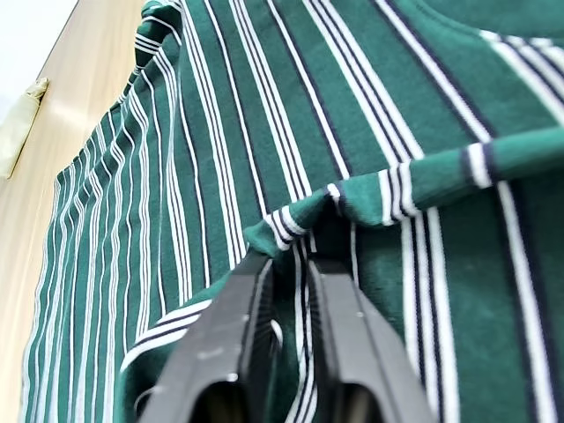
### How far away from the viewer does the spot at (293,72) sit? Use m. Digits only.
0.115

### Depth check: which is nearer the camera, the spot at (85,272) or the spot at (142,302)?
spot at (142,302)

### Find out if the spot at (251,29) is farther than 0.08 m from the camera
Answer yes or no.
Yes

